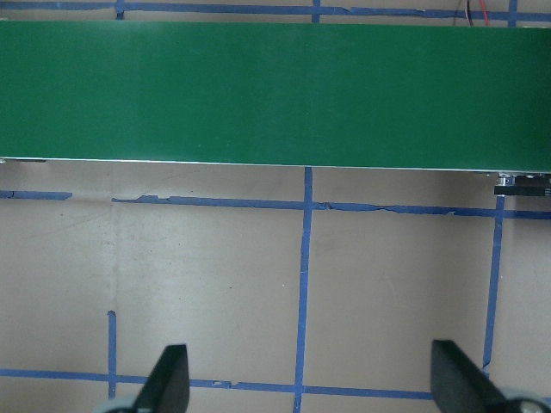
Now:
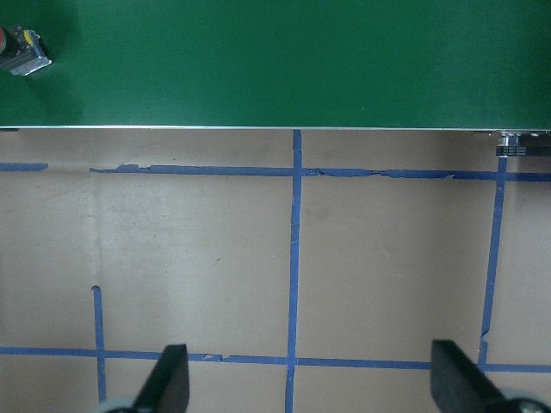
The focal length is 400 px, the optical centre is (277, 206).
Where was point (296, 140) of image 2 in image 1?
[307, 176]
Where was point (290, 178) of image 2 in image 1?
[301, 211]
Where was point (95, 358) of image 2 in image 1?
[106, 382]
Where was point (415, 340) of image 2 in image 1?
[419, 370]
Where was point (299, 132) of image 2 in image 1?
[310, 168]
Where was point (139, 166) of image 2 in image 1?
[159, 197]
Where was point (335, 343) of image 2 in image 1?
[341, 372]
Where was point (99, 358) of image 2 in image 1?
[110, 382]
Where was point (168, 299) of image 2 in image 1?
[180, 326]
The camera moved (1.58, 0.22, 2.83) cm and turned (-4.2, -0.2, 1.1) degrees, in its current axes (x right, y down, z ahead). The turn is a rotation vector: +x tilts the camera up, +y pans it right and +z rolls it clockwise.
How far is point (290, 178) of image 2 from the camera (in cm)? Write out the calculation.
Same point in image 1: (301, 211)
Lens distortion: small
Without the rotation = (301, 211) rotated by (4.2, 0.2, -1.1) degrees = (302, 181)
Parallax in x = 302 − 290 = 12 px
Pixels from centre = 302 − 277 = 25 px
Depth = (focal length × move right − pixels from centre × move ahead) ÷ parallax = (400 × 1.58 − 25 × 2.83) ÷ 12 = (632 − 70.75) ÷ 12 = 561.25 ÷ 12 = 46.8 cm
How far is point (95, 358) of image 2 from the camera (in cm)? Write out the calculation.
Same point in image 1: (106, 382)
Lens distortion: small
Without the rotation = (106, 382) rotated by (4.2, 0.2, -1.1) degrees = (116, 351)
Parallax in x = 116 − 95 = 21 px
Pixels from centre = 116 − 277 = -161 px
Depth = (focal length × move right − pixels from centre × move ahead) ÷ parallax = (400 × 1.58 − (-161) × 2.83) ÷ 21 = (632 − (-455.63)) ÷ 21 = 1087.63 ÷ 21 = 51.8 cm
